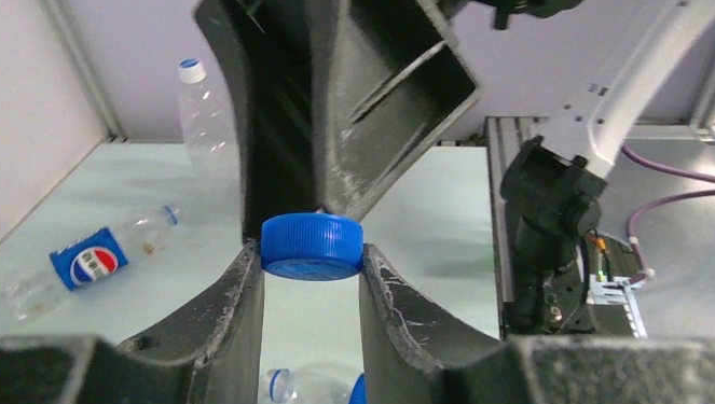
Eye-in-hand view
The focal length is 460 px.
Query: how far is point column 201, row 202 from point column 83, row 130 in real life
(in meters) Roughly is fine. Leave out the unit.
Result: 0.35
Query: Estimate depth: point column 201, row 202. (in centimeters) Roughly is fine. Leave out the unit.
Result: 69
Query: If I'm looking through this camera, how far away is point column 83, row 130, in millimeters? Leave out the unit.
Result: 847
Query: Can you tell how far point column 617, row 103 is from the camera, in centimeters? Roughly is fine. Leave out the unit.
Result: 42
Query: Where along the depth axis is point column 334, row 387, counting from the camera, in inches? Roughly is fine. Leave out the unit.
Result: 18
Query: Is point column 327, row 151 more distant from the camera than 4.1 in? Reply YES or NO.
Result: YES.
